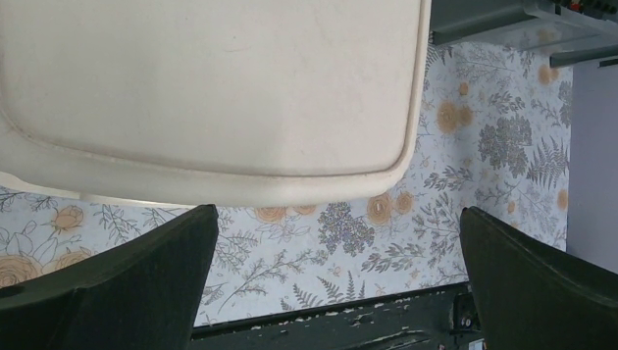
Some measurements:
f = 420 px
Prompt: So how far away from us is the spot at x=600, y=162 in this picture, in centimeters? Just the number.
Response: 78.4

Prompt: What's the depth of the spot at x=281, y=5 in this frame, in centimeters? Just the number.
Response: 21.5

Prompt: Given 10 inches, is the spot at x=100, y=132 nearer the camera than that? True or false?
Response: True.

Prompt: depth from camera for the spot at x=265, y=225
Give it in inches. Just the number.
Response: 16.9

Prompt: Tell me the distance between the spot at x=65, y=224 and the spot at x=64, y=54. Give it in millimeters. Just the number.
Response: 214

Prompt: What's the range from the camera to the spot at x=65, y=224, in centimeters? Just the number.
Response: 34.0

